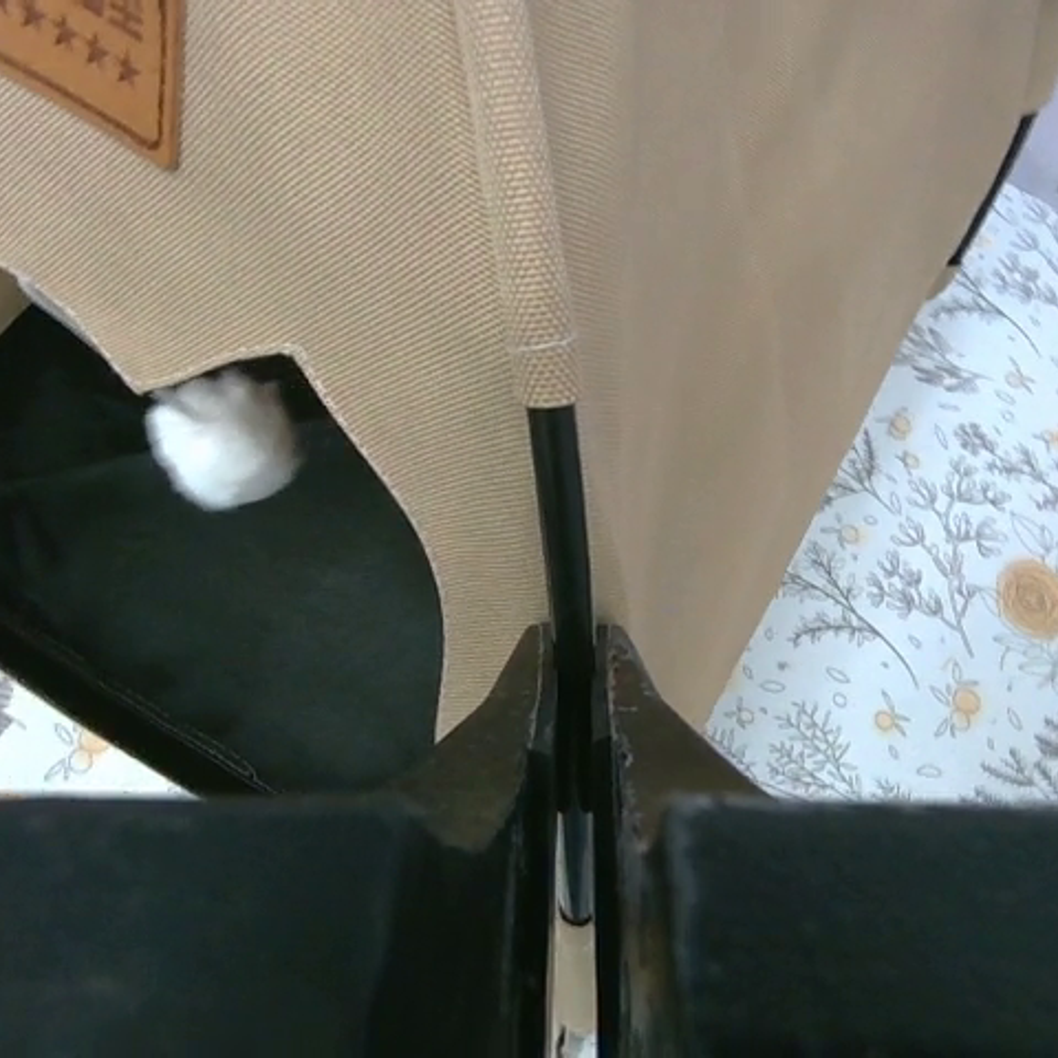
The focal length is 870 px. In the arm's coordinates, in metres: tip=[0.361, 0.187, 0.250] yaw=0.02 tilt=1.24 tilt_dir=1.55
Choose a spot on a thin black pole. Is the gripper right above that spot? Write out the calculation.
Thin black pole: at (558, 510)
Where the gripper would land: (571, 650)
Error right in the picture ~ -0.005 m
Error up in the picture ~ 0.012 m
Picture right, in the arm's axes = (cos(yaw), sin(yaw)) = (cos(0.02), sin(0.02)) = (1.000, 0.020)
Picture up, in the arm's axes = (-sin(yaw), cos(yaw)) = (-0.020, 1.000)
Move = error right * picture right + error up * picture up = -0.005 * (1.000, 0.020) + 0.012 * (-0.020, 1.000) = (-0.005, 0.012) m
New position = tip + move = (0.361, 0.187) + (-0.005, 0.012) = (0.356, 0.199) m
Distance to move = sqrt((-0.005)**2 + 0.012**2) = 0.013 m
Lined up (within 0.02 m)? 0.013 < 0.02, so yes
